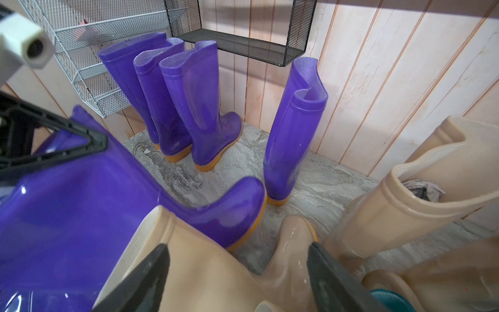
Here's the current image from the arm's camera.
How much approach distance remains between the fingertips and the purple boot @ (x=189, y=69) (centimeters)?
~28.9 centimeters
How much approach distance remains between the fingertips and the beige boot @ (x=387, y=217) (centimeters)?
~5.0 centimeters
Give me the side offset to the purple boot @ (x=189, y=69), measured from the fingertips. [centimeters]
9.5 centimeters to the left
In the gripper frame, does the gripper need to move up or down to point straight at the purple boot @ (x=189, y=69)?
up
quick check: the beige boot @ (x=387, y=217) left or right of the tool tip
right
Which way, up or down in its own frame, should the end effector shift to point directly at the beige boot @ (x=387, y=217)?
down
